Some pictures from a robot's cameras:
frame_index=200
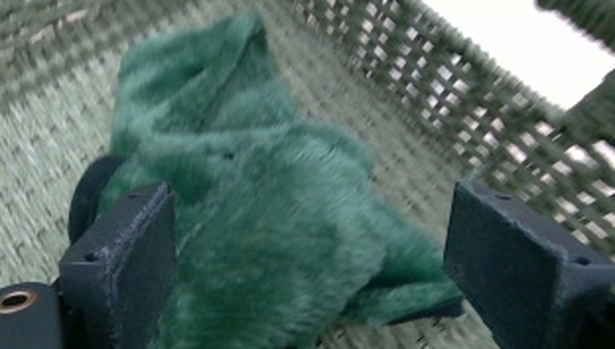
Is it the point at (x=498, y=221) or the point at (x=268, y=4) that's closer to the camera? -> the point at (x=498, y=221)
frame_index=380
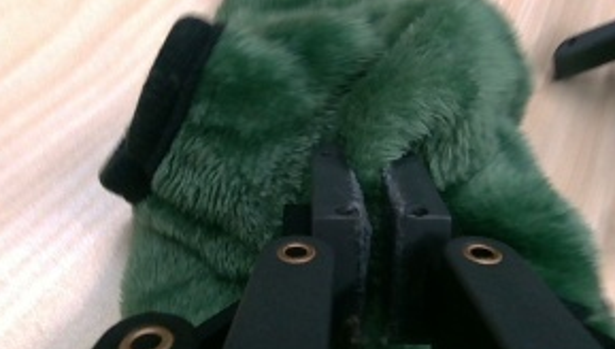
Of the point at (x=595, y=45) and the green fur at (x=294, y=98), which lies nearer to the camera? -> the green fur at (x=294, y=98)
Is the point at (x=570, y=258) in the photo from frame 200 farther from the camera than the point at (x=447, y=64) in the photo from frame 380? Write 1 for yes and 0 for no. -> 0
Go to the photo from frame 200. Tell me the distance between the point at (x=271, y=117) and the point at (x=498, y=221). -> 5.8 in
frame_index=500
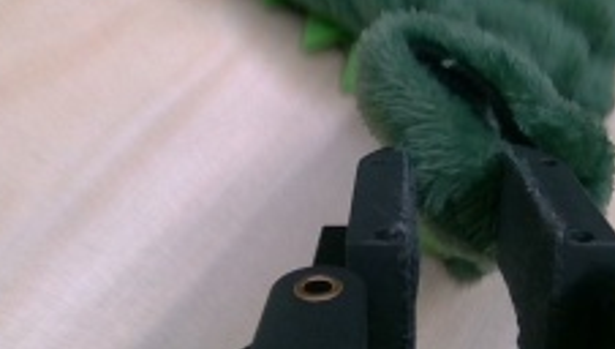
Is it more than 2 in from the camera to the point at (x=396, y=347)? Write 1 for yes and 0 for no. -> 1
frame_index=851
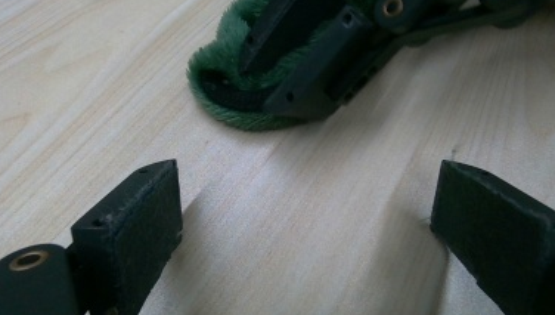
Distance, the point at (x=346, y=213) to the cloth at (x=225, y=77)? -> 2.5 in
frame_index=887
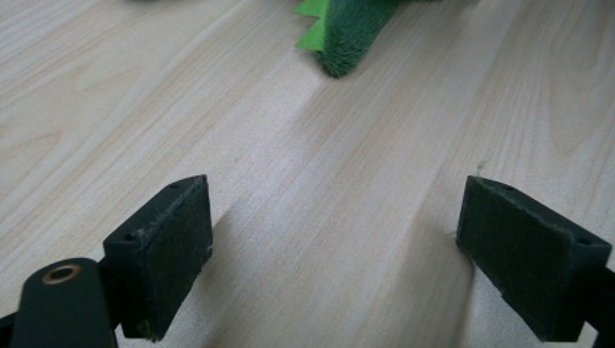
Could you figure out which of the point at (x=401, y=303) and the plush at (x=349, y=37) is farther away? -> the plush at (x=349, y=37)
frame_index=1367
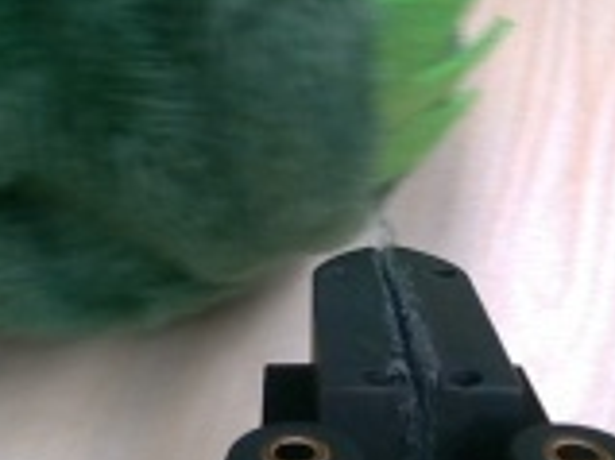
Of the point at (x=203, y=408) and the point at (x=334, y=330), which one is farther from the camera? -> the point at (x=203, y=408)
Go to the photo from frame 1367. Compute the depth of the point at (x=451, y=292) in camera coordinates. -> 3.7 in
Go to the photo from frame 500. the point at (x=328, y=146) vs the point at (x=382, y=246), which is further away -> the point at (x=328, y=146)
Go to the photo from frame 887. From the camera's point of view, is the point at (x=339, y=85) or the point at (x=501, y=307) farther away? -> the point at (x=339, y=85)
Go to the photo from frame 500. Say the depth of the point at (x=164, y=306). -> 6.0 in
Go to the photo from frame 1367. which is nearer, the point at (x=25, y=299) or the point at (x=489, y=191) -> the point at (x=25, y=299)
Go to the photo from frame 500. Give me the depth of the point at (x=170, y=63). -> 7.3 in
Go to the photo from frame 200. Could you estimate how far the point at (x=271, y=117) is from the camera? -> 8.6 in
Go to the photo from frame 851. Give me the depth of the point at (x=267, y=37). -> 4.0 in
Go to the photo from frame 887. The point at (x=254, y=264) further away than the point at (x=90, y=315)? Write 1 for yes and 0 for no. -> 1
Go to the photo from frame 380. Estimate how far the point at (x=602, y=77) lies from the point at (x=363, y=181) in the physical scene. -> 8.9 in
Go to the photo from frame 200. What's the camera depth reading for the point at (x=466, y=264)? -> 3.8 in
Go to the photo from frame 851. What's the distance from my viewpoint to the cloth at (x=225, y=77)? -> 4.6 in
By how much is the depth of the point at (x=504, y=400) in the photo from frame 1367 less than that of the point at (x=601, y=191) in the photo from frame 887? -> 1.3 in
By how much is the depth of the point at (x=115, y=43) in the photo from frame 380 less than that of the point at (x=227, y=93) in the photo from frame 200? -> 1.8 in
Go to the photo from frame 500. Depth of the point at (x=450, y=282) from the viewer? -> 6.3 in
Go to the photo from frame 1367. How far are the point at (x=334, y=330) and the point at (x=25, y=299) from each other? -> 2.3 in
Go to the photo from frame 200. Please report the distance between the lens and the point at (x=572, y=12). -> 5.1 in
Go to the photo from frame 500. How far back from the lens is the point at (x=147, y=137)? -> 6.9 in
